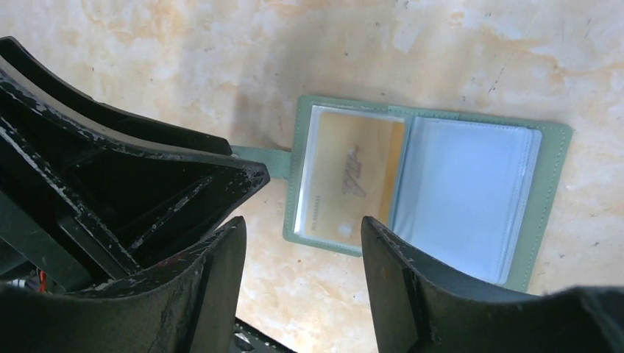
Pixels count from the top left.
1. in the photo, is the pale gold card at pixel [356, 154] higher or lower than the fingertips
In the photo, the pale gold card at pixel [356, 154] appears higher than the fingertips.
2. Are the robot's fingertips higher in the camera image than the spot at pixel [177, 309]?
Yes.
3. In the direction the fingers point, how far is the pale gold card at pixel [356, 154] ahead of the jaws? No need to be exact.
7 cm more.
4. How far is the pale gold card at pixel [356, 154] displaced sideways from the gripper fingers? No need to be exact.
Should be 3 cm to the right.
